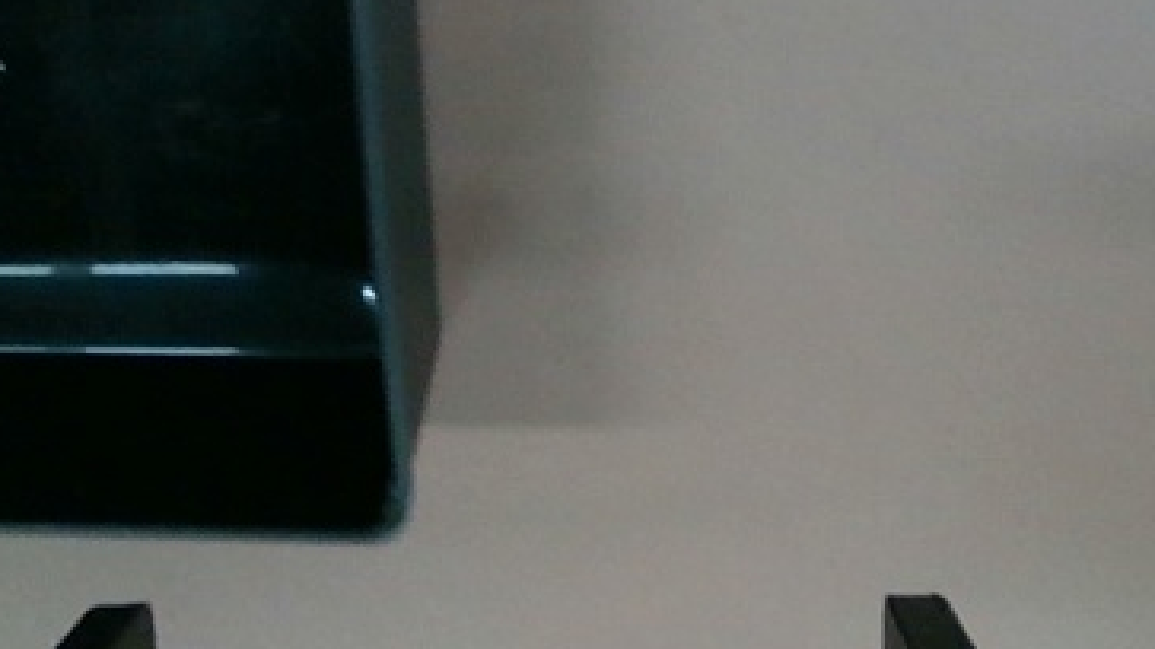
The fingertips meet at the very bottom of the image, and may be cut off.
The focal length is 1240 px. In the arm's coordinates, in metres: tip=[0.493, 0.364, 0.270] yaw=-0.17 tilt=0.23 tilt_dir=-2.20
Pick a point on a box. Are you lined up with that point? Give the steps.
Box: at (4, 205)
Where the gripper would land: (642, 98)
Offset right in the picture ≈ -0.226 m
Offset up in the picture ≈ -0.039 m
Picture right, in the arm's axes = (cos(yaw), sin(yaw)) = (cos(-0.17), sin(-0.17)) = (0.986, -0.169)
Picture up, in the arm's axes = (-sin(yaw), cos(yaw)) = (0.169, 0.986)
Move = offset right · picture right + offset up · picture up = -0.226 · (0.986, -0.169) + (-0.039) · (0.169, 0.986) = (-0.229, 0.000) m
Goal = tip + move = (0.493, 0.364) + (-0.229, 0.000) = (0.264, 0.364) m
Distance to move = √((-0.229)² + 0.000²) = 0.229 m
Lined up (within 0.02 m)? 0.229 ≥ 0.02, so no
